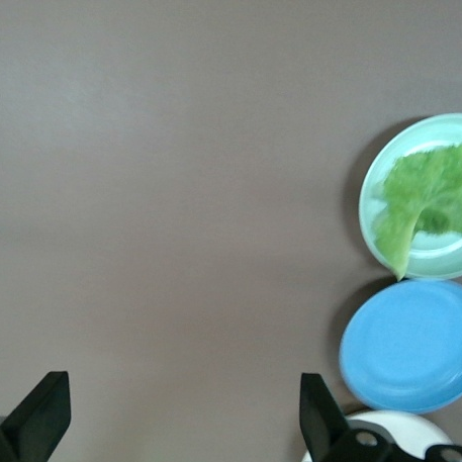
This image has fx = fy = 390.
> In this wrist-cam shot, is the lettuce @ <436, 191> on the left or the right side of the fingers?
right
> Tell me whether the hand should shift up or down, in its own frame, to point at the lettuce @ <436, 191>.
up
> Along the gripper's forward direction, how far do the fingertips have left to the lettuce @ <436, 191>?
31.1cm
